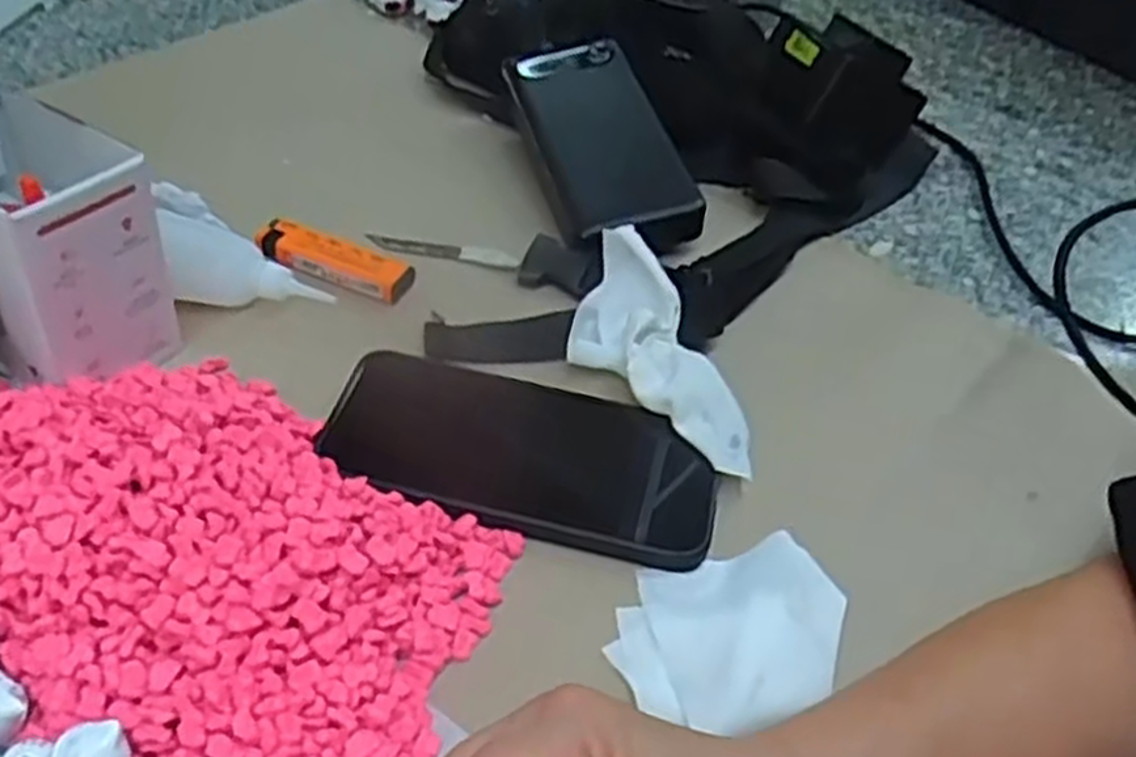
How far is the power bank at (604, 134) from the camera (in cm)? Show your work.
Endpoints: (566, 48), (657, 252)
Physical size: about 12.7 cm
Apparent size = sqrt((657 - 566)^2 + (252 - 48)^2) = 223 px
Focal length: about 1020 px
Distance from the camera = focal length * physical size / apparent size = 1020 * 12.7 / 223 = 58.1 cm
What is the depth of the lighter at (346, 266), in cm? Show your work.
Endpoints: (257, 236), (411, 285)
Physical size: about 8.1 cm
Apparent size = sqrt((411 - 257)^2 + (285 - 236)^2) = 162 px
Distance from the camera = focal length * physical size / apparent size = 1020 * 8.1 / 162 = 51.0 cm
